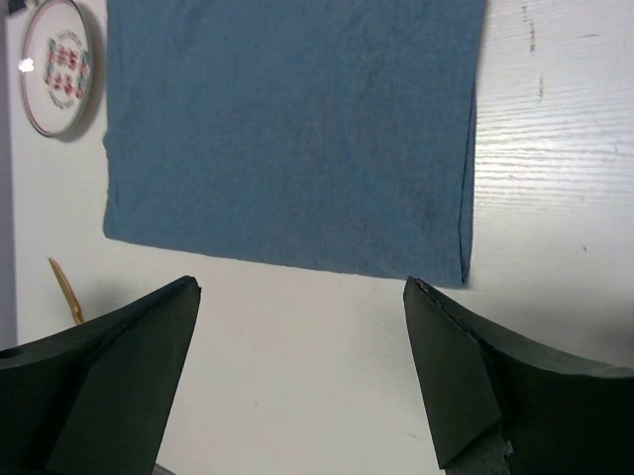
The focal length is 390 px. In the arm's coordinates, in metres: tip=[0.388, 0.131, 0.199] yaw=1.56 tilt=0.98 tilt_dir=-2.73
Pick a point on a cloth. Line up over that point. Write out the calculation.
Cloth: pixel (298, 133)
Spot straight below the gripper: (432, 259)
Gap right in the image ≈ -0.126 m
Gap up in the image ≈ 0.115 m
Image right, in the arm's axes = (cos(yaw), sin(yaw)) = (cos(1.56), sin(1.56)) = (0.011, 1.000)
Image up, in the arm's axes = (-sin(yaw), cos(yaw)) = (-1.000, 0.011)
Move = gap right × image right + gap up × image up = -0.126 × (0.011, 1.000) + 0.115 × (-1.000, 0.011) = (-0.116, -0.125) m
Goal = tip + move = (0.388, 0.131) + (-0.116, -0.125) = (0.272, 0.006) m
Length of the move = √((-0.116)² + (-0.125)²) = 0.171 m
Lined up already (within 0.02 m)? 0.171 ≥ 0.02, so no
